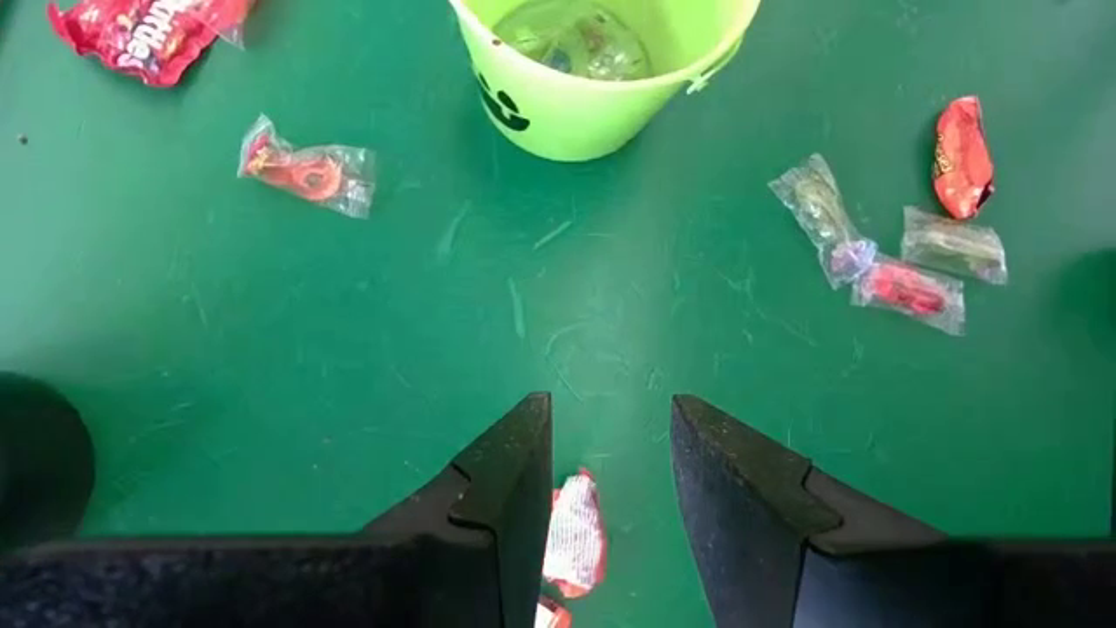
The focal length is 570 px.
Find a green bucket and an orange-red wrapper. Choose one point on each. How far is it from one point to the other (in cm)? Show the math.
Green bucket: pixel (571, 116), depth ≈ 25.9 cm
Orange-red wrapper: pixel (963, 157), depth ≈ 35.9 cm
Offset across the image ≈ 25.4 cm
Depth offset = 35.9 - 25.9 = 10.0 cm
Distance = √(offset across the image² + depth offset²) = √(25.4² + 10.0²) = 27.3 cm
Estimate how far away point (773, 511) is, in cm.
6.5
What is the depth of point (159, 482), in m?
0.291
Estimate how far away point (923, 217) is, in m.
0.363
